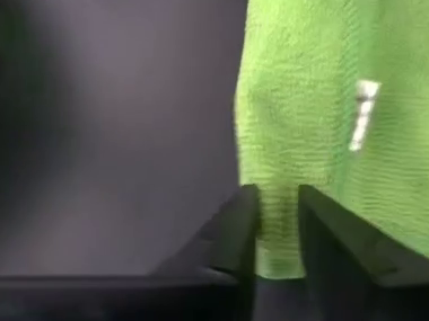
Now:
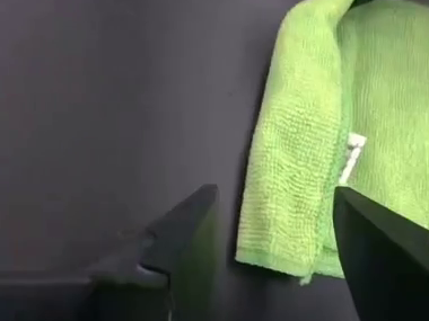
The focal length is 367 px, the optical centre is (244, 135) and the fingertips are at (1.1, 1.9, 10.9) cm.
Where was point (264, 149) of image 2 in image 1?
[246, 128]
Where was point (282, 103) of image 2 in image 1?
[262, 63]
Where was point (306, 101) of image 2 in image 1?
[292, 53]
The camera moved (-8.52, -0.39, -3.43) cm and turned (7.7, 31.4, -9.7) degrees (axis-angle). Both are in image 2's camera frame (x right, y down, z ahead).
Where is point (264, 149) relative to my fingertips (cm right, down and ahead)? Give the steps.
In image 1: (246, 128)
Lens distortion: small
With the camera's turn undone = (246, 128) rotated by (-7.7, -31.4, 9.7) degrees = (19, 163)
Parallax in x = 19 - 264 = -245 px
Pixels from centre = 19 - 244 = -225 px
Depth = (focal length × move right - pixels from centre × move ahead) / parallax = (367 × (-8.52) - (-225) × (-3.43)) / (-245) = (-3126.84 - 771.75) / (-245) = -3898.59 / (-245) = 15.9 cm
Right of the camera = (x - centre x) × depth / focal length = (264 - 244) × 15.9 / 367 = 0.9 cm
Down from the camera = (y - centre y) × depth / focal length = (149 - 135) × 15.9 / 367 = 0.6 cm
From the fingertips = (right, down, depth) - fingertips = (0.9, 0.6, 15.9) - (1.1, 1.9, 10.9) = (-0.2, -1.3, 5.0) cm
Would the fingertips close on that exact spot? no
